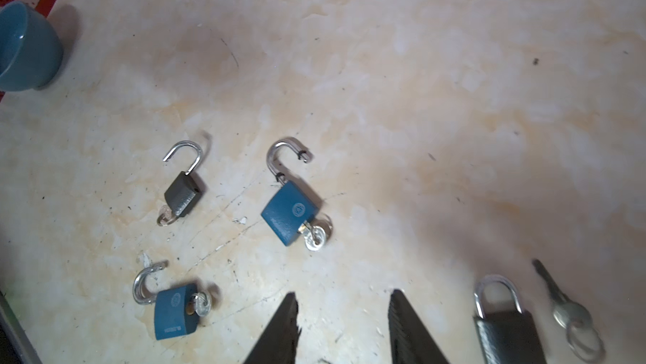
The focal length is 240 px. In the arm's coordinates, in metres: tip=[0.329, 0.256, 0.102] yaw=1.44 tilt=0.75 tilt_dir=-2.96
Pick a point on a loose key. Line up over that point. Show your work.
Loose key: pixel (565, 310)
Going straight down, the gripper lands at: (371, 272)
Offset right in the picture ≈ 0.116 m
Offset up in the picture ≈ -0.017 m
Picture right, in the arm's axes = (cos(yaw), sin(yaw)) = (cos(1.44), sin(1.44)) = (0.130, 0.991)
Picture up, in the arm's axes = (-sin(yaw), cos(yaw)) = (-0.991, 0.130)
Move = offset right × picture right + offset up × picture up = 0.116 × (0.130, 0.991) + (-0.017) × (-0.991, 0.130) = (0.032, 0.113) m
Goal = tip + move = (0.329, 0.256) + (0.032, 0.113) = (0.361, 0.369) m
Length of the move = √(0.032² + 0.113²) = 0.117 m
Lined up before moving (within 0.02 m)? 0.117 ≥ 0.02, so no
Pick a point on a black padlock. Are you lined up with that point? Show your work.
Black padlock: pixel (507, 336)
Going straight down, the gripper lands at: (371, 272)
Offset right in the picture ≈ 0.081 m
Offset up in the picture ≈ -0.031 m
Picture right, in the arm's axes = (cos(yaw), sin(yaw)) = (cos(1.44), sin(1.44)) = (0.130, 0.991)
Picture up, in the arm's axes = (-sin(yaw), cos(yaw)) = (-0.991, 0.130)
Move = offset right × picture right + offset up × picture up = 0.081 × (0.130, 0.991) + (-0.031) × (-0.991, 0.130) = (0.041, 0.076) m
Goal = tip + move = (0.329, 0.256) + (0.041, 0.076) = (0.370, 0.332) m
Length of the move = √(0.041² + 0.076²) = 0.086 m
Lined up (within 0.02 m)? 0.086 ≥ 0.02, so no
